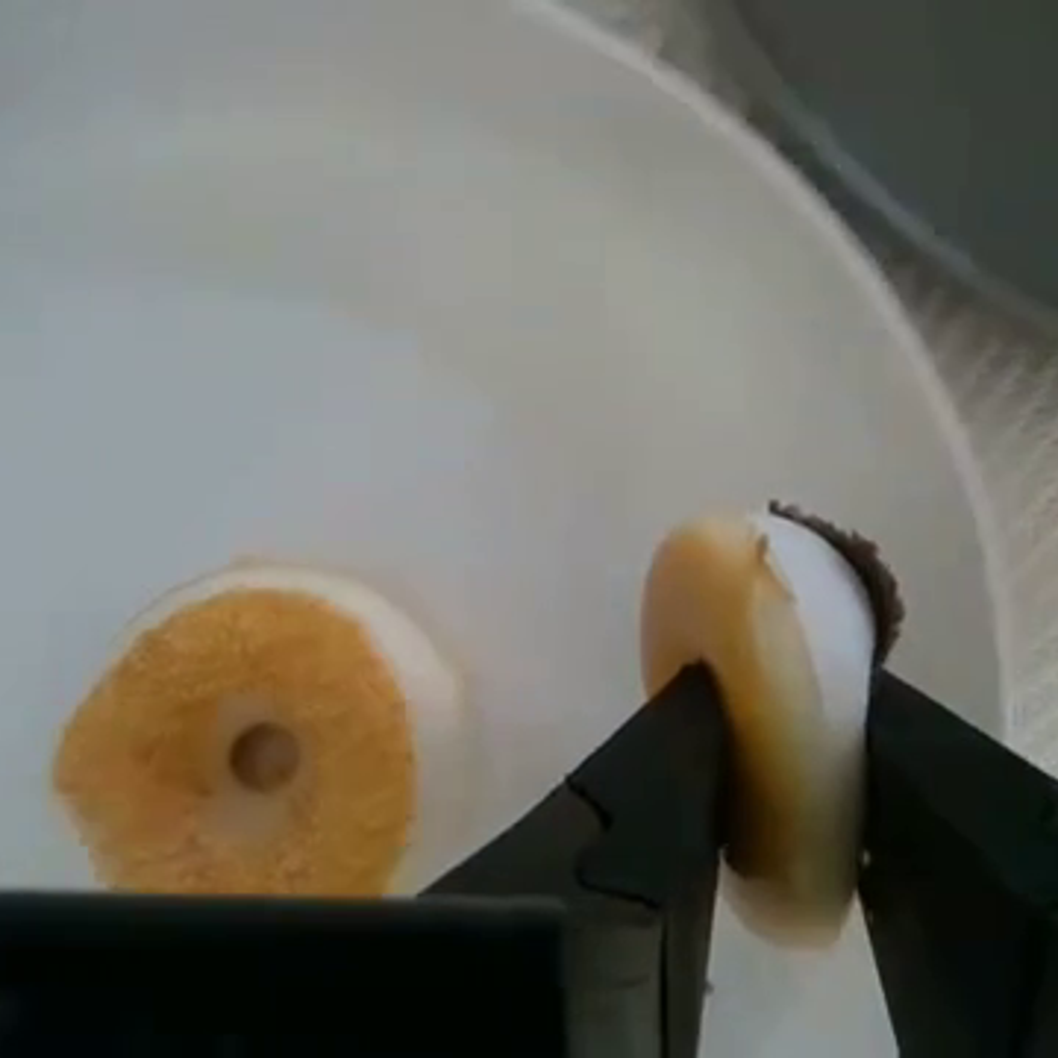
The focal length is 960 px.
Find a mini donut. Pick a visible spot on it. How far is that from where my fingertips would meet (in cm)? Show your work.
Where the fingertips would meet: at (749, 706), depth ≈ 11.0 cm
Mini donut: at (257, 768), depth ≈ 10.8 cm
Ahead = object depth - fingertip depth = 10.8 - 11.0 = -0.2 cm
Right of the fingertips ≈ -5.6 cm
Down from the fingertips ≈ 0.7 cm
Distance = √(ahead² + right² + down²) = √((-0.2)² + (-5.6)² + 0.7²) = 5.6 cm
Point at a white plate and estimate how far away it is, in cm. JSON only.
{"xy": [330, 280], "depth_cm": 13.4}
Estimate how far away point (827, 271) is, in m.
0.13
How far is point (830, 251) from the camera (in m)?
0.13
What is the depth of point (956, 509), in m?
0.13
